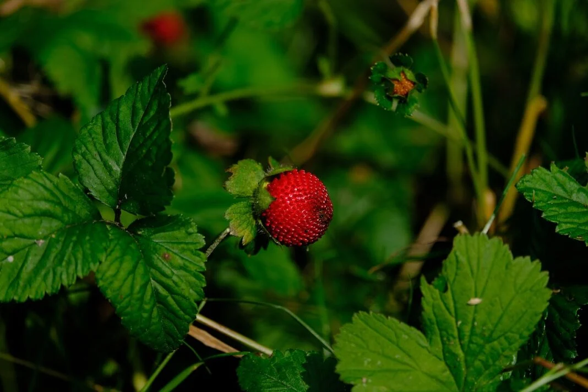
* **direct distance the green leaf located at (x=129, y=149)–the red strawberry located at (x=297, y=208):** 1 inch
* **the green sepal located at (x=241, y=221) camera range:** 5 inches
* **range to the red strawberry located at (x=297, y=208):** 5 inches
* **d(the green calyx located at (x=250, y=201), the surface at (x=83, y=192)):** 1 inch
